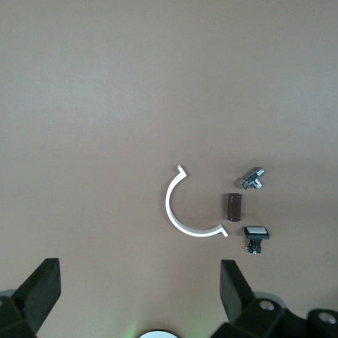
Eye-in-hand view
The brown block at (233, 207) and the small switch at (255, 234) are 3.2 inches apart.
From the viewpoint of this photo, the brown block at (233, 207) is 25.0 inches away.
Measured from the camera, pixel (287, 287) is 26.9 inches away.
